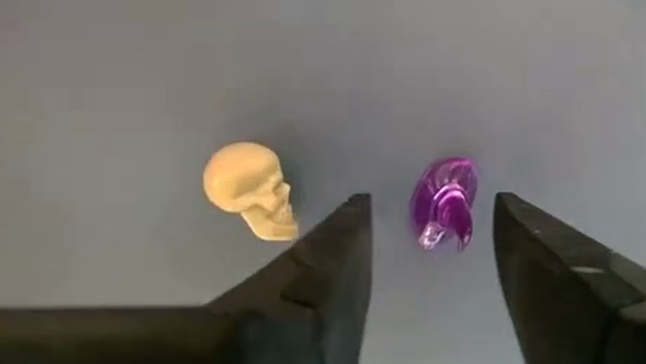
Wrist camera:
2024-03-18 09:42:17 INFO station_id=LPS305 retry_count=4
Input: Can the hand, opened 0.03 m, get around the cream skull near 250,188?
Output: yes
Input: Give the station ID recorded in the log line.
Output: LPS305
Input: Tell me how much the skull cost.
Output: I can't tell the skull's price from the photo.
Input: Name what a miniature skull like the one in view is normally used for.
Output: Decoration or display
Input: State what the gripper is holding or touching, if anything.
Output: The gripper doesn't appear to be holding anything; its fingers are open.
